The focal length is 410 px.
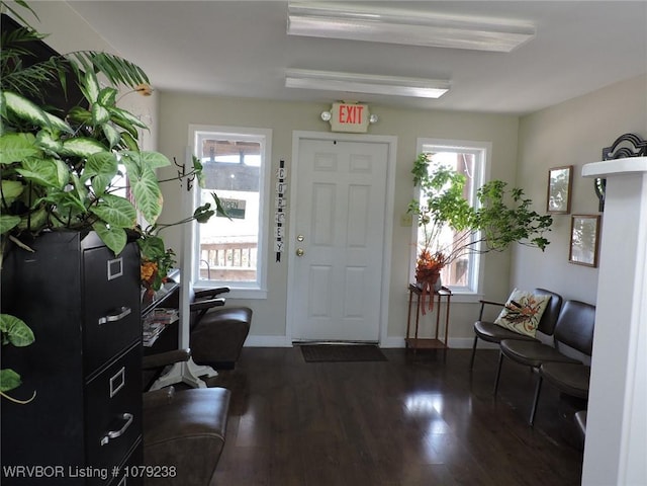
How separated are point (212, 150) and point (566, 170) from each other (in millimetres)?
3181

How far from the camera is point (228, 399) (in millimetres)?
2059

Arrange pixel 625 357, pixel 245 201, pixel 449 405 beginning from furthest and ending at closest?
pixel 245 201 > pixel 449 405 > pixel 625 357

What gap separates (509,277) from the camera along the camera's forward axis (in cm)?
434

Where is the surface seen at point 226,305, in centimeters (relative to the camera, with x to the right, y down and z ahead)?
(-94, 61, 404)

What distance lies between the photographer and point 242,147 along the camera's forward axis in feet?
13.2

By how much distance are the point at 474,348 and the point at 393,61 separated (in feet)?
8.26

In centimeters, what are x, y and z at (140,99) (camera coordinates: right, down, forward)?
(-147, -114, 330)

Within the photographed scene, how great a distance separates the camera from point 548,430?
2.69 metres

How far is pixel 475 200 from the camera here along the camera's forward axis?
4277 mm

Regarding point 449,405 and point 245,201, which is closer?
point 449,405

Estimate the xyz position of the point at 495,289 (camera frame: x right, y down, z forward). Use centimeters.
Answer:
(181, 48, 434)

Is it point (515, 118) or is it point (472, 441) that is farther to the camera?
point (515, 118)

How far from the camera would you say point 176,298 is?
324 centimetres

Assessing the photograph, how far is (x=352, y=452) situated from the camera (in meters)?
2.37

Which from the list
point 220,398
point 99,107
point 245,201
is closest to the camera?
point 99,107

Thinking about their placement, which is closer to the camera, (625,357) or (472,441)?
(625,357)

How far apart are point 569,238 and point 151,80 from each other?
3.75m

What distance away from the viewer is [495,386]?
324 cm

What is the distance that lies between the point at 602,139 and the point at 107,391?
361 centimetres

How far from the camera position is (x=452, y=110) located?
407 centimetres

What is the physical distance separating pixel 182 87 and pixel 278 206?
4.39 feet

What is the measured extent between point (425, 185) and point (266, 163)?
154 centimetres
